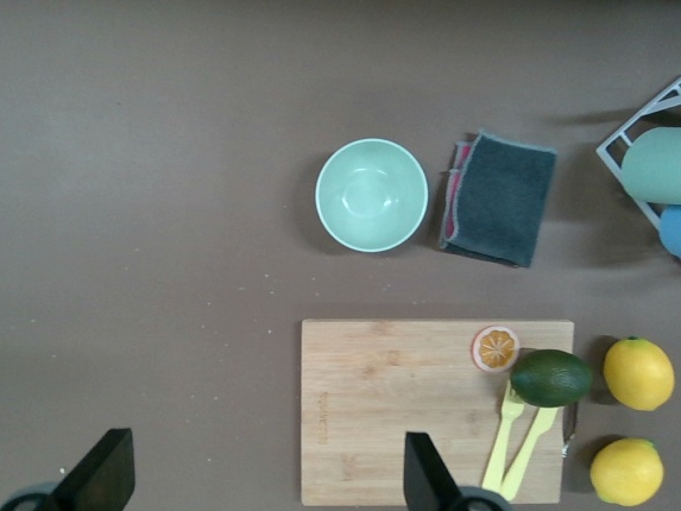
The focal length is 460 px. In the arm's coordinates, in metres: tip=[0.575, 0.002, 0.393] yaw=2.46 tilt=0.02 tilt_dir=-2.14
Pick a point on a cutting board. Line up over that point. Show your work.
Cutting board: pixel (380, 379)
Where the gripper would land: (292, 293)
Offset right in the picture ≈ 0.106 m
Offset up in the picture ≈ -0.107 m
Picture right, in the arm's axes = (cos(yaw), sin(yaw)) = (cos(2.46), sin(2.46)) = (-0.777, 0.630)
Picture up, in the arm's axes = (-sin(yaw), cos(yaw)) = (-0.630, -0.777)
Move = offset right × picture right + offset up × picture up = 0.106 × (-0.777, 0.630) + (-0.107) × (-0.630, -0.777) = (-0.015, 0.150) m
New position = tip + move = (0.575, 0.002) + (-0.015, 0.150) = (0.560, 0.152) m
Length of the move = √((-0.015)² + 0.150²) = 0.151 m
Lined up before the move (within 0.02 m)? 0.151 ≥ 0.02, so no
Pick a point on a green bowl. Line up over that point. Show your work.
Green bowl: pixel (373, 183)
Where the gripper would land: (292, 293)
Offset right in the picture ≈ 0.096 m
Offset up in the picture ≈ 0.128 m
Picture right, in the arm's axes = (cos(yaw), sin(yaw)) = (cos(2.46), sin(2.46)) = (-0.777, 0.630)
Picture up, in the arm's axes = (-sin(yaw), cos(yaw)) = (-0.630, -0.777)
Move = offset right × picture right + offset up × picture up = 0.096 × (-0.777, 0.630) + 0.128 × (-0.630, -0.777) = (-0.155, -0.039) m
New position = tip + move = (0.575, 0.002) + (-0.155, -0.039) = (0.420, -0.037) m
Length of the move = √((-0.155)² + (-0.039)²) = 0.160 m
Lined up before the move (within 0.02 m)? 0.160 ≥ 0.02, so no
